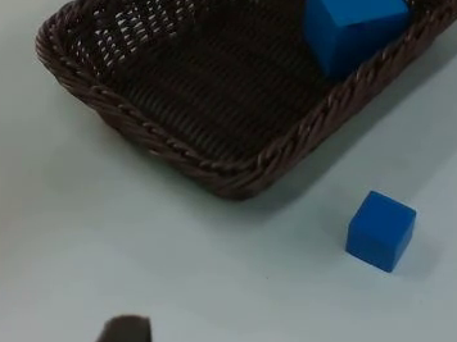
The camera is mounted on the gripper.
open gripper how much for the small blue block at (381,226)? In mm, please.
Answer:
33 mm.
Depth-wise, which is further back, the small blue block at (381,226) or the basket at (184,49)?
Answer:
The basket.
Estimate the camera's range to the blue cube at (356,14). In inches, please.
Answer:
20.1 in.
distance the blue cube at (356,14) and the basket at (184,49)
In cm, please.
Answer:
13.1 cm.
